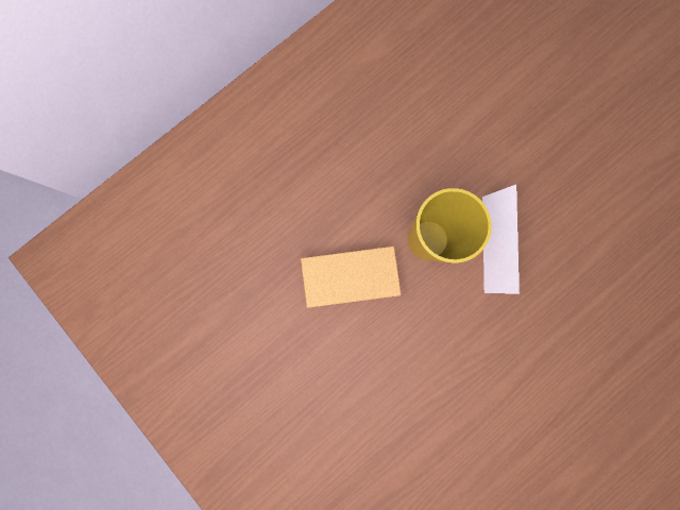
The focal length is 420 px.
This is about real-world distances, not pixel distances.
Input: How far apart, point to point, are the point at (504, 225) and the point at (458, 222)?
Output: ~0.055 m
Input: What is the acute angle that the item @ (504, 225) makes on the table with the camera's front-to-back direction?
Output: ~1 deg
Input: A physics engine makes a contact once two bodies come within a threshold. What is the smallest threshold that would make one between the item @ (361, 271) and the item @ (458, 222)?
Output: ~0.018 m
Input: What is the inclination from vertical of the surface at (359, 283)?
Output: ~90 deg
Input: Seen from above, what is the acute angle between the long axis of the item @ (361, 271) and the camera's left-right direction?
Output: ~7 deg
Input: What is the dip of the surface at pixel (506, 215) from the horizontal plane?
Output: ~75 deg
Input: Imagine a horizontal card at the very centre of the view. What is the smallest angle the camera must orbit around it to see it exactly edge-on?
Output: ~85 deg
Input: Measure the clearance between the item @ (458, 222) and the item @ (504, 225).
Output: ~0.041 m
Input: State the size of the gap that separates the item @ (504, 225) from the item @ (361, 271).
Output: ~0.102 m
